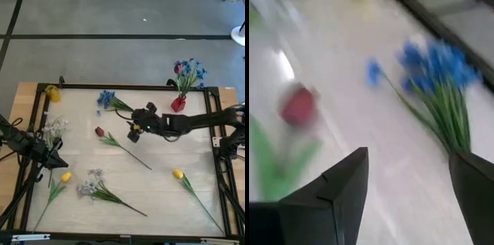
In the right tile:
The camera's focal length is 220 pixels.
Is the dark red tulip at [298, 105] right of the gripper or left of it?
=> Left.
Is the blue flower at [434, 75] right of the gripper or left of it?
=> Right.
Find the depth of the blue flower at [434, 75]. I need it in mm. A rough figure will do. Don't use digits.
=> Two hundred ninety-one millimetres.
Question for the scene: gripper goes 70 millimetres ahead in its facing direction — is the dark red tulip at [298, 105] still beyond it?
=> Yes.
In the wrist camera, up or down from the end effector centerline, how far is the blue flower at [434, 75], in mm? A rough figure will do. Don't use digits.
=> Ten millimetres up.
